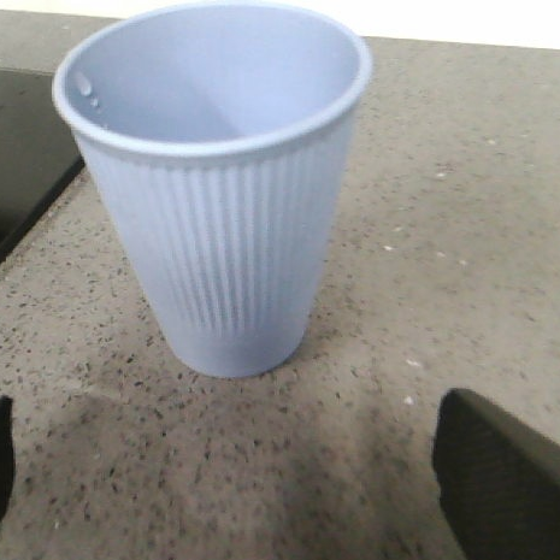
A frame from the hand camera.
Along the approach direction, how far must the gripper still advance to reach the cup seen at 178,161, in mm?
Approx. 33mm.
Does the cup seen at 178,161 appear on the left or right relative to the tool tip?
The cup seen at 178,161? left.
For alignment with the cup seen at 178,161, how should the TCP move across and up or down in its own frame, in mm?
Shift 12mm to the left and 49mm up.
